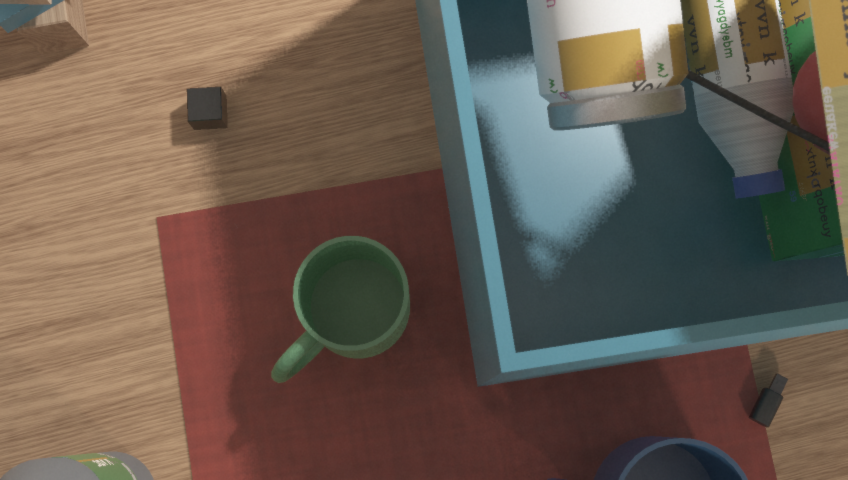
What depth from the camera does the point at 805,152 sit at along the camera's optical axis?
0.69m

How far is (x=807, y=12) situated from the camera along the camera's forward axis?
685 millimetres

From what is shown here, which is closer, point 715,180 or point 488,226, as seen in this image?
point 488,226

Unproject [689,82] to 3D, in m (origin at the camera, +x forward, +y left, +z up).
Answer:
(0.774, -0.185, 0.110)

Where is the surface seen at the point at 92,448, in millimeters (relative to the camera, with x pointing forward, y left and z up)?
(737, 220, -138)

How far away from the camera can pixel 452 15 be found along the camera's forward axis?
55.4cm

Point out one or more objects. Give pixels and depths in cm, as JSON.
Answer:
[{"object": "bottle", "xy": [748, 70], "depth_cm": 66.2}, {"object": "cube", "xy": [207, 108], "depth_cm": 75.0}]

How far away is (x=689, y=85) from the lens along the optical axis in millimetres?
774

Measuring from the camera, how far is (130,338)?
0.75 meters

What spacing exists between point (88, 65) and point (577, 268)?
1.209 ft

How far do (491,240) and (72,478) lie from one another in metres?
0.26

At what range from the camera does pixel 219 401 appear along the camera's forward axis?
741mm

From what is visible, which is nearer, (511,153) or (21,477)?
(21,477)

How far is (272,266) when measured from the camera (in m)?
0.76

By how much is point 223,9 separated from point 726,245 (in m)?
0.39

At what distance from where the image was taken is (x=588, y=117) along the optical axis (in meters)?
0.57

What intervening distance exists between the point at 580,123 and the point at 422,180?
0.21 m

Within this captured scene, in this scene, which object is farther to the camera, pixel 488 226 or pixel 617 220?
pixel 617 220
